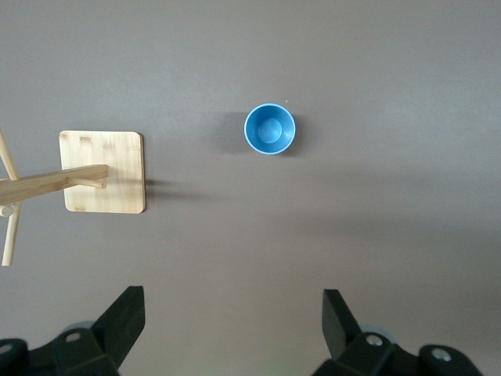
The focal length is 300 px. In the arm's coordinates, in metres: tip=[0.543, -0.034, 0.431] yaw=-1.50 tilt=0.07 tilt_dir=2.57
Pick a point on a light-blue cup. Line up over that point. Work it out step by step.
Light-blue cup: pixel (270, 125)
Where the gripper would land: (256, 191)
Gap right in the image ≈ 0.029 m
Gap up in the image ≈ 0.126 m
Image right, in the arm's axes = (cos(yaw), sin(yaw)) = (cos(-1.50), sin(-1.50)) = (0.071, -0.997)
Image up, in the arm's axes = (-sin(yaw), cos(yaw)) = (0.997, 0.071)
Move = gap right × image right + gap up × image up = 0.029 × (0.071, -0.997) + 0.126 × (0.997, 0.071) = (0.128, -0.020) m
Goal = tip + move = (0.543, -0.034) + (0.128, -0.020) = (0.671, -0.054) m
Length of the move = √(0.128² + (-0.020)²) = 0.130 m
Lined up before moving (within 0.02 m)? 0.130 ≥ 0.02, so no
